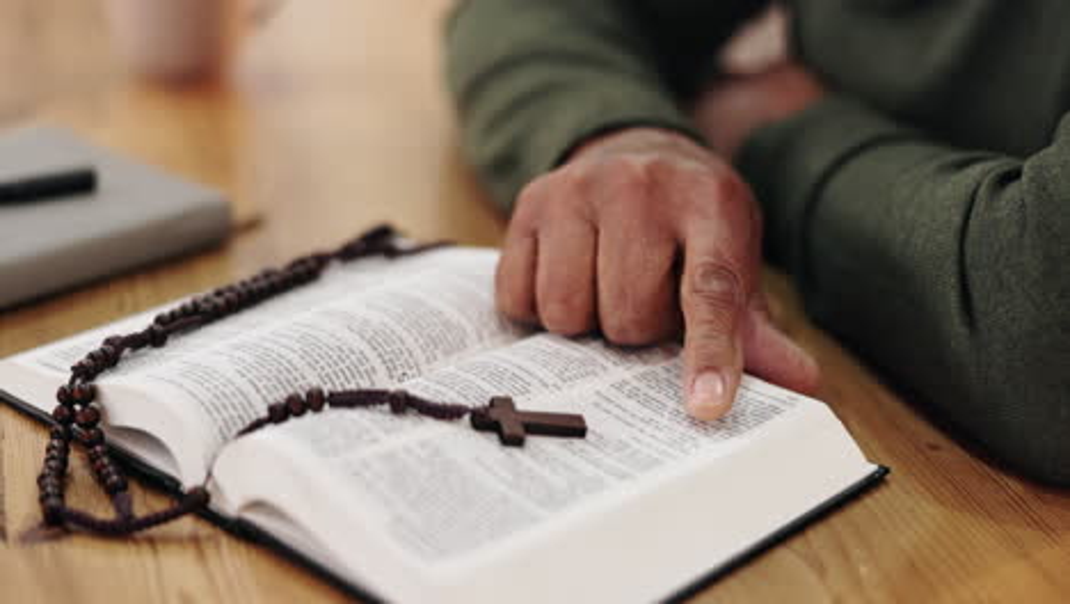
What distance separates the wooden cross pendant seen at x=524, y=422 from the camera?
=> 678 millimeters from the camera.
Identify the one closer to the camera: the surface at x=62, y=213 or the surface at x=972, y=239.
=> The surface at x=972, y=239 is closer.
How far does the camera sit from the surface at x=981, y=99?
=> Maybe 879 millimeters.
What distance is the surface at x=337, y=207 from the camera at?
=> 1015 millimeters or so.
